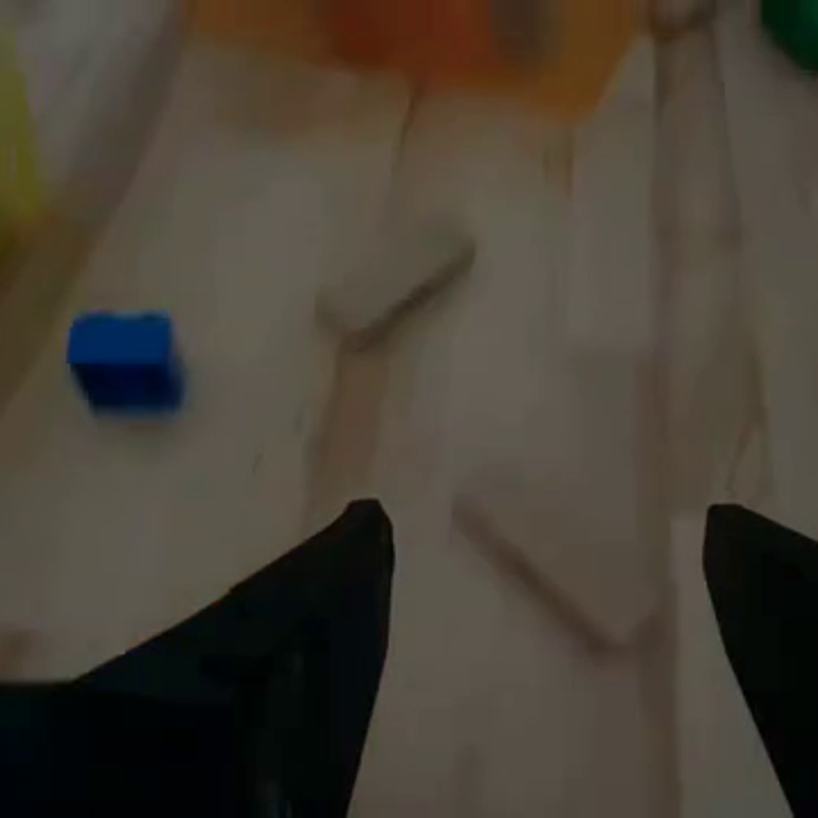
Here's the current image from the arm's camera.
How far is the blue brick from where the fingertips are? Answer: ~19.6 cm
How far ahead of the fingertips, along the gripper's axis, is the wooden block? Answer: ~12.5 cm
